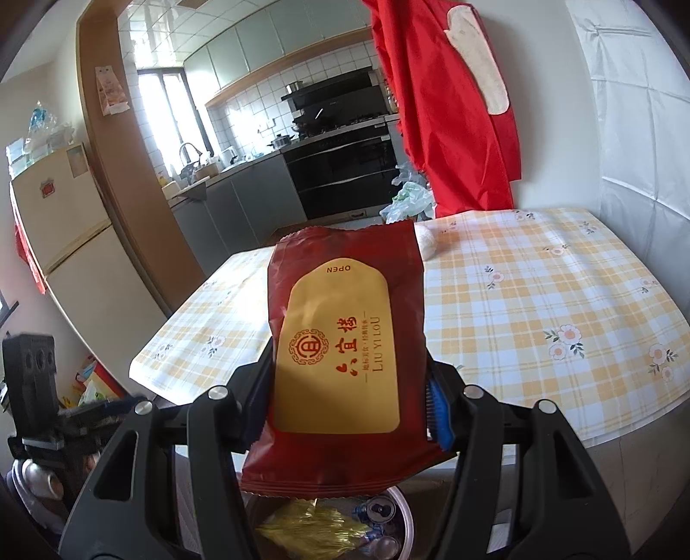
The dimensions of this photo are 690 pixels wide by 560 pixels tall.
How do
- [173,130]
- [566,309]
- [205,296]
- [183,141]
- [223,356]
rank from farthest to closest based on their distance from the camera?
[183,141], [173,130], [205,296], [223,356], [566,309]

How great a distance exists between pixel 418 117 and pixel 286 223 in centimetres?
203.5

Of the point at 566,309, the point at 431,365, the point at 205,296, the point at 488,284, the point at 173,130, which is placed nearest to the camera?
the point at 431,365

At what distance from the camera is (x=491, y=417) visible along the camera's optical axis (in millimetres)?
60

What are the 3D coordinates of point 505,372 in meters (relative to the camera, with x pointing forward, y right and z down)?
(0.271, 0.198, 0.120)

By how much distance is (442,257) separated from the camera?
1.722 ft

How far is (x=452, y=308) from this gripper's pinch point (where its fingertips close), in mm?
317

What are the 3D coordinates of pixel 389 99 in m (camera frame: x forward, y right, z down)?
(1.792, 0.352, -1.435)

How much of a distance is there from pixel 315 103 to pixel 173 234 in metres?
1.78

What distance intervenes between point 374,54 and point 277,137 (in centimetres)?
128.8

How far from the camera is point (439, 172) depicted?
59.9 cm

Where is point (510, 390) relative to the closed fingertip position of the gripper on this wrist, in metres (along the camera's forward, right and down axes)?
(0.119, 0.193, 0.099)

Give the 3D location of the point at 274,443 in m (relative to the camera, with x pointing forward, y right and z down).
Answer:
(0.080, -0.026, 0.061)

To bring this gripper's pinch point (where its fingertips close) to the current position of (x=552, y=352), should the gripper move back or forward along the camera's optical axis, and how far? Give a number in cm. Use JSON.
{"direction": "forward", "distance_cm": 13.1}

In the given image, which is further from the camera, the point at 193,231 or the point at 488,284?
the point at 193,231

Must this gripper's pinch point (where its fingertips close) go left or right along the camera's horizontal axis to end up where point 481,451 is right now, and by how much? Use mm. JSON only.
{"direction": "right", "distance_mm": 33}

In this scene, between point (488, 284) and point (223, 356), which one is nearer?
point (488, 284)

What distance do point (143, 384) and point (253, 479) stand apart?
596 millimetres

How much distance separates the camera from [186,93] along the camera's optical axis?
1982 millimetres

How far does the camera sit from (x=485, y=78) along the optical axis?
15.87 inches

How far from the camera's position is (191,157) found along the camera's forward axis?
2.11 m

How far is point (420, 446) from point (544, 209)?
73.5 cm

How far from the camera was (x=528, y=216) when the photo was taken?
54.2cm

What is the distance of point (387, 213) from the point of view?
1.46 metres

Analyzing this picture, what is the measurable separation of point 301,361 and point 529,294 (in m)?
0.41

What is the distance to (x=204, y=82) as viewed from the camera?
1923mm

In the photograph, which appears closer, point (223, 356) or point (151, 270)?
point (223, 356)
